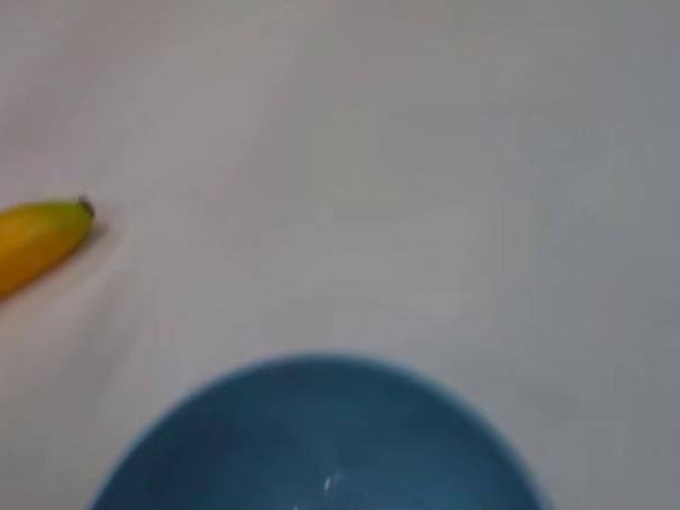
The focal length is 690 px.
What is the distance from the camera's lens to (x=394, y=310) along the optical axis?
0.976ft

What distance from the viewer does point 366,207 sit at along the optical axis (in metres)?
0.330

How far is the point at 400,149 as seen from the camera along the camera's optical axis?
343 millimetres

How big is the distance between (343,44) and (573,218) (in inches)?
6.87

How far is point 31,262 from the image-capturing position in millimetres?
360

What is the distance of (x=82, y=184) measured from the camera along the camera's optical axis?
1.308ft

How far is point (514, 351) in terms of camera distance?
0.273 m

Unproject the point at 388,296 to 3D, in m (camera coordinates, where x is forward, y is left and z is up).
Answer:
(0.302, -0.022, -0.018)

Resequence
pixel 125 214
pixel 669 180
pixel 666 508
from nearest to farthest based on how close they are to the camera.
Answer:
pixel 666 508 < pixel 669 180 < pixel 125 214

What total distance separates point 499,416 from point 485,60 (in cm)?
18.8

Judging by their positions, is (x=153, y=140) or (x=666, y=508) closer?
(x=666, y=508)

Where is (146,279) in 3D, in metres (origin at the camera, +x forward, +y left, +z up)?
(0.349, 0.097, -0.012)

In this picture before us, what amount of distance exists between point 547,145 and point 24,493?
11.11 inches

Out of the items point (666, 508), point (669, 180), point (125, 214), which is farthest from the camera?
point (125, 214)

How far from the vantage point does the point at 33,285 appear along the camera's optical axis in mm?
370

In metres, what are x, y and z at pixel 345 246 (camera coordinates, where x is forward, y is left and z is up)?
(0.322, -0.003, 0.004)

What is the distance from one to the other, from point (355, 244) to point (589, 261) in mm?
102

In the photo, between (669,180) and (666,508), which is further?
(669,180)

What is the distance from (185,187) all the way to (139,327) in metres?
0.083

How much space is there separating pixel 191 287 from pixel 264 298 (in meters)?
0.041

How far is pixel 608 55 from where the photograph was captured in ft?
1.105

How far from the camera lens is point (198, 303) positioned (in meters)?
0.331

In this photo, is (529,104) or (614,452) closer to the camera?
(614,452)
